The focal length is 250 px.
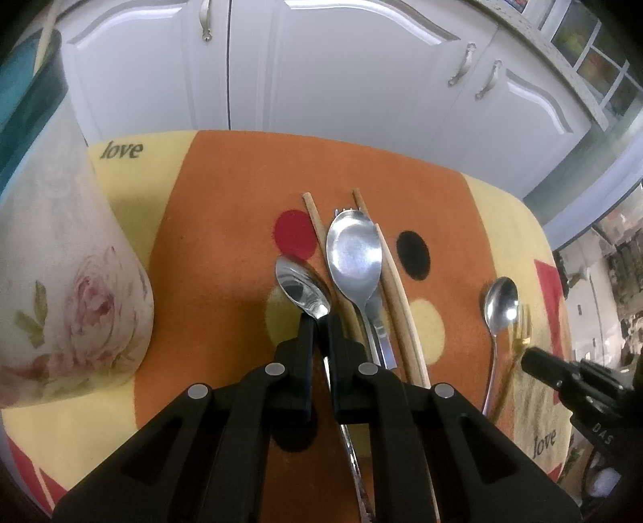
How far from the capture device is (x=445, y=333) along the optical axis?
0.14 metres

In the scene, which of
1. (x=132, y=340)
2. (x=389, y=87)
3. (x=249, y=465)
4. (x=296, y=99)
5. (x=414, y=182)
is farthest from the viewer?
(x=296, y=99)

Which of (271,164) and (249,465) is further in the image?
(271,164)

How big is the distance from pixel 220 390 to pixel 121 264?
0.06 m

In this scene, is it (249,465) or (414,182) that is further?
(414,182)

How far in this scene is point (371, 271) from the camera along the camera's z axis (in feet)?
0.45

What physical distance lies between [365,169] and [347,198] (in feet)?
0.12

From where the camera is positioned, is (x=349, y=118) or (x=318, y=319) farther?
(x=349, y=118)

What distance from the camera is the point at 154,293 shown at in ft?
0.39

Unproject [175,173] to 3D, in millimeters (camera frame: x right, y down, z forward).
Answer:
(-106, -67, 154)

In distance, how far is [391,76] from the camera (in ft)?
1.11

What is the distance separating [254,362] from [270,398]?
0.05 metres

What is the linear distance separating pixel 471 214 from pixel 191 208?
0.756 ft

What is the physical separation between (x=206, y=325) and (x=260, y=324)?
29mm

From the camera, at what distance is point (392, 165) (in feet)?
0.65

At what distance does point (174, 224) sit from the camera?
13.8cm

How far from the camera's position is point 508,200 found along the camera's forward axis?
22.7cm

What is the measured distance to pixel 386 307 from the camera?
14.1 cm

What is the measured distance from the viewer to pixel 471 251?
175 mm

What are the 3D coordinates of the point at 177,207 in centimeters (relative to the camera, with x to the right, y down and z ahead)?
(-9.4, -3.7, 14.3)

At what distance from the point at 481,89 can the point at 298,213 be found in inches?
19.28

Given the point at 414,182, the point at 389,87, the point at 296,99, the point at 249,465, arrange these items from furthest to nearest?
the point at 296,99 → the point at 389,87 → the point at 414,182 → the point at 249,465

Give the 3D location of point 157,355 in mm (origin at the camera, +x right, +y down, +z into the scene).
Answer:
(-85, 49, 105)
